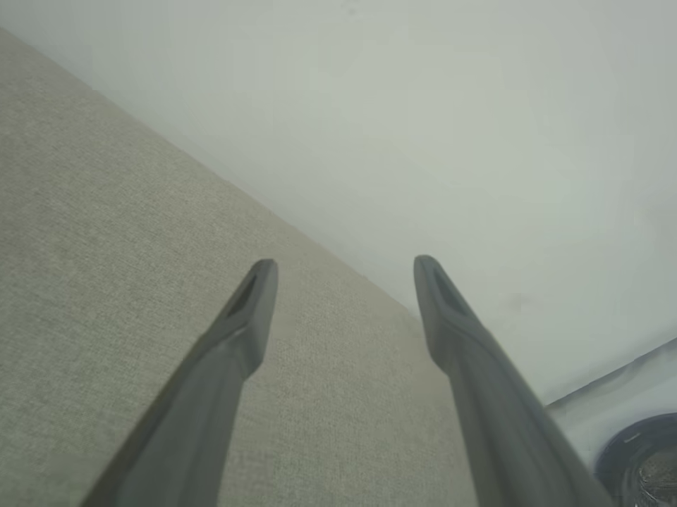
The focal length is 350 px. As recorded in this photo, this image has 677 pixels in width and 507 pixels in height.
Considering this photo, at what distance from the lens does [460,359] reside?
73 mm

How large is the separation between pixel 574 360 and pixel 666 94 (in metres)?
0.766

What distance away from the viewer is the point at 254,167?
605 mm

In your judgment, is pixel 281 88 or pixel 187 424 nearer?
pixel 187 424

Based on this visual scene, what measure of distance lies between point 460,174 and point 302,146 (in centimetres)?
29.9

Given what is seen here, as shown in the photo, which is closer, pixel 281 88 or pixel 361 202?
pixel 281 88

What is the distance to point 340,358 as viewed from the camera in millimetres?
343

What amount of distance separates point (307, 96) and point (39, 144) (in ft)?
1.217

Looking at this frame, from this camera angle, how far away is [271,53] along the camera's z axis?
0.507m

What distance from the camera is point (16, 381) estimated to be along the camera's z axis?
0.543 feet

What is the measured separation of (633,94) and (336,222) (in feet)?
1.959

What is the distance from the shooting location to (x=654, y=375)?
0.949m

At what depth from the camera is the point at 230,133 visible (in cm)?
56.9

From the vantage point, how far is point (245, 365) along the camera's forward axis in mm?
84

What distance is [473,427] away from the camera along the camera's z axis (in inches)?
2.50

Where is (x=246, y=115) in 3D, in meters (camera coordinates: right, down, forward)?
(-0.147, -0.221, 0.555)

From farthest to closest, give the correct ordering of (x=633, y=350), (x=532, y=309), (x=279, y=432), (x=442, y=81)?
(x=633, y=350) → (x=532, y=309) → (x=442, y=81) → (x=279, y=432)

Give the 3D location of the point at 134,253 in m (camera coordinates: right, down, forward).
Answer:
(-0.147, 0.000, 0.257)

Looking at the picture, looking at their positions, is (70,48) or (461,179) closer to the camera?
(70,48)

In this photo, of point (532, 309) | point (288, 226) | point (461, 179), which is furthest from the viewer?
point (532, 309)

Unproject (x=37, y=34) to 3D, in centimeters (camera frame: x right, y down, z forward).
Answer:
(-42.4, -30.9, 47.7)

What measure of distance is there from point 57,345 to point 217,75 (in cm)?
46.2

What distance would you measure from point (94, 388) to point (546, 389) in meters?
1.254
